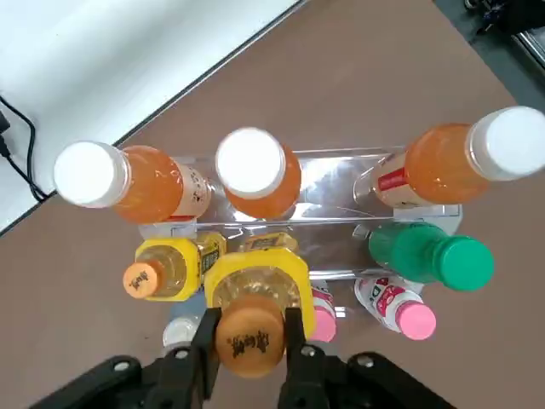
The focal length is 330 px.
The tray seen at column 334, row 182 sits 37.2 centimetres from the camera.
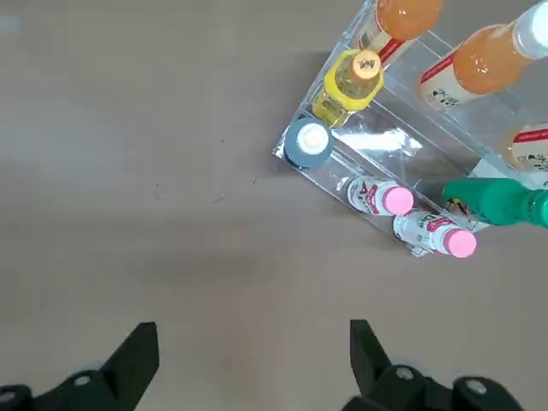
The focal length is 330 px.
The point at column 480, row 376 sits 68.7 centimetres from the camera.
